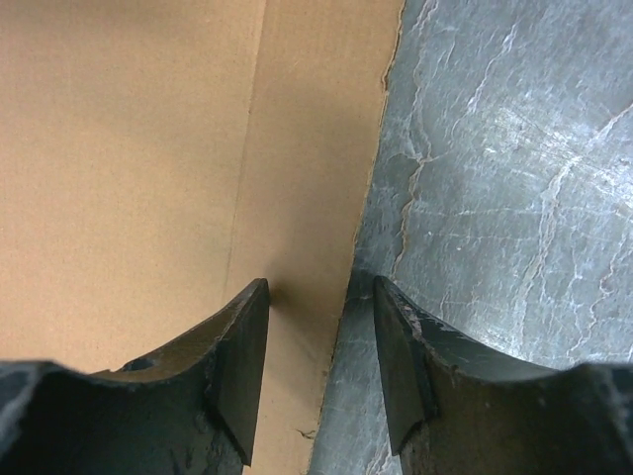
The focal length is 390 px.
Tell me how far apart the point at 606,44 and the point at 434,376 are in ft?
0.394

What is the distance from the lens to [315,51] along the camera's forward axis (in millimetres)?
141

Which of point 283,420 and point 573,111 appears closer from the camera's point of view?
point 573,111

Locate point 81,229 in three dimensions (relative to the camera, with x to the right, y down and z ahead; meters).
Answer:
(-0.116, -0.004, 0.183)

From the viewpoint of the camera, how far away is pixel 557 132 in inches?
4.97

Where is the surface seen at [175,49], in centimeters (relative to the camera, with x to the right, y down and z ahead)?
(-6.0, -7.6, 15.5)

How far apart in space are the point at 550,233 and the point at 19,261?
245 mm

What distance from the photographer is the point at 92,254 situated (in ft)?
0.605

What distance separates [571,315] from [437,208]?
0.196 feet

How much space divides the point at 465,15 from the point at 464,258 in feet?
0.273

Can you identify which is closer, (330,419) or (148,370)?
(148,370)

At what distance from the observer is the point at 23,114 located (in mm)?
180

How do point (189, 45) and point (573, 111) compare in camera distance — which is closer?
point (573, 111)

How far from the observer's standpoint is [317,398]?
166 millimetres

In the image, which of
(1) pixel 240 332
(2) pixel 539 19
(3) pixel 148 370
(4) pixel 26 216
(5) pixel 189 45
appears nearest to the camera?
(3) pixel 148 370

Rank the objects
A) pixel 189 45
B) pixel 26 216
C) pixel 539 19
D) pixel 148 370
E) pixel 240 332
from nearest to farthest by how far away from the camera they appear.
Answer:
pixel 148 370 < pixel 240 332 < pixel 539 19 < pixel 189 45 < pixel 26 216

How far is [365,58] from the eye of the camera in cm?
13.8

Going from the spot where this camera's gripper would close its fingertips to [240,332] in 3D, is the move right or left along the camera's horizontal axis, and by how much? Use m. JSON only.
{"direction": "left", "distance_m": 0.018}

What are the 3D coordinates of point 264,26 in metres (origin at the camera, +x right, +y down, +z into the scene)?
(-0.022, -0.079, 0.144)

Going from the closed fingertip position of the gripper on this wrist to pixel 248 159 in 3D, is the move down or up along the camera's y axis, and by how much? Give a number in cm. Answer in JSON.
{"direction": "up", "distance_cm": 5.0}

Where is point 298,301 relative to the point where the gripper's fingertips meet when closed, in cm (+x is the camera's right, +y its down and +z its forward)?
(-0.8, 0.8, 1.1)

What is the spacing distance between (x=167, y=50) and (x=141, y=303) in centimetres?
11.3

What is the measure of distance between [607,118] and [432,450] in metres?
0.117

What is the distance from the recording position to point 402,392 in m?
0.092

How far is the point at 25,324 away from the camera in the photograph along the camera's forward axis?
205mm

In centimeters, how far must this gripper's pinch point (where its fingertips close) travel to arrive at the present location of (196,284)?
5.9

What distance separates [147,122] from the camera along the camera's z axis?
16.4 cm
